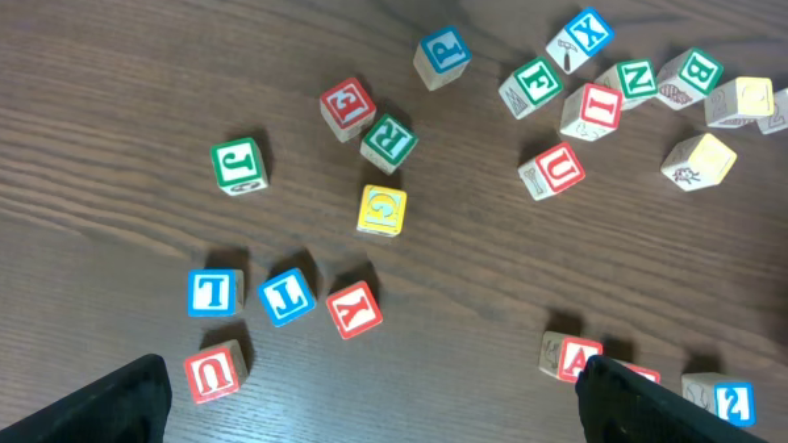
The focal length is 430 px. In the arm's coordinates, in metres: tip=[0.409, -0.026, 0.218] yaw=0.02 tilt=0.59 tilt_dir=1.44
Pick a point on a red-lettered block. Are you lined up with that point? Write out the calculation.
Red-lettered block: pixel (354, 308)
Spot straight below the gripper: (339, 316)
Offset right in the picture ~ 0.010 m
Offset up in the picture ~ 0.005 m
Picture right, in the arm's axes = (cos(yaw), sin(yaw)) = (cos(0.02), sin(0.02)) = (1.000, 0.020)
Picture up, in the arm's axes = (-sin(yaw), cos(yaw)) = (-0.020, 1.000)
Move = offset right * picture right + offset up * picture up = 0.010 * (1.000, 0.020) + 0.005 * (-0.020, 1.000) = (0.010, 0.005) m
Target = tip + move = (0.409, -0.026) + (0.010, 0.005) = (0.419, -0.021) m
Length of the move = sqrt(0.010**2 + 0.005**2) = 0.011 m
Lined up (within 0.02 m)? 0.011 < 0.02, so yes
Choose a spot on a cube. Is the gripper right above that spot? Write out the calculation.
Cube: pixel (532, 86)
Spot straight below the gripper: (339, 316)
Offset right in the picture ~ 0.137 m
Offset up in the picture ~ 0.165 m
Picture right, in the arm's axes = (cos(yaw), sin(yaw)) = (cos(0.02), sin(0.02)) = (1.000, 0.020)
Picture up, in the arm's axes = (-sin(yaw), cos(yaw)) = (-0.020, 1.000)
Move = offset right * picture right + offset up * picture up = 0.137 * (1.000, 0.020) + 0.165 * (-0.020, 1.000) = (0.134, 0.168) m
Target = tip + move = (0.409, -0.026) + (0.134, 0.168) = (0.543, 0.142) m
Length of the move = sqrt(0.134**2 + 0.168**2) = 0.215 m
Lined up (within 0.02 m)? 0.215 >= 0.02, so no
